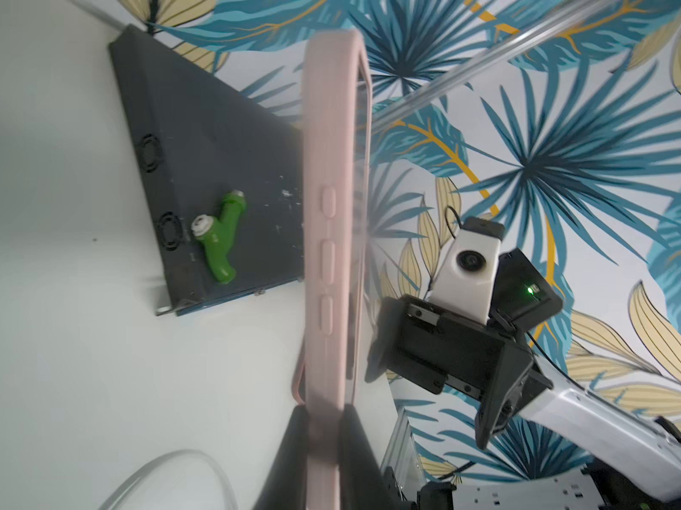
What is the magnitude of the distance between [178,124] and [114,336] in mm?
213

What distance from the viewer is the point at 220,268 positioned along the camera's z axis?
0.280 meters

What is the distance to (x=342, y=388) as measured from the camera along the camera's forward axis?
0.261 ft

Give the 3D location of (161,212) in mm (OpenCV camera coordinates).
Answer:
(-185, -41, 283)

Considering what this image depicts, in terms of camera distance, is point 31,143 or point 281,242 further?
point 281,242

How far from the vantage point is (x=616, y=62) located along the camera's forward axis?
2.043ft

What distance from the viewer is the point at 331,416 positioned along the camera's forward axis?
3.18 inches

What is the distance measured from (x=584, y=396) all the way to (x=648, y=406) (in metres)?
0.524

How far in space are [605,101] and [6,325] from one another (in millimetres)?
957

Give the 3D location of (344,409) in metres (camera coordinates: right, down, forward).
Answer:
(0.001, 0.042, 0.083)

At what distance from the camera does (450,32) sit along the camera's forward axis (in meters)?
0.585

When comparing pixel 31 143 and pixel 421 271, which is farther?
pixel 421 271

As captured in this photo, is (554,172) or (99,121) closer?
(99,121)

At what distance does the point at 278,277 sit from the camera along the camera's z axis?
1.283 feet

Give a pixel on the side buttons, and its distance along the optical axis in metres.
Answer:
(328,261), 0.070 metres

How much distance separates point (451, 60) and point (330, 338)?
789mm

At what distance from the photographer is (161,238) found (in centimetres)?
28.5

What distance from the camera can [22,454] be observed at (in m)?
0.165
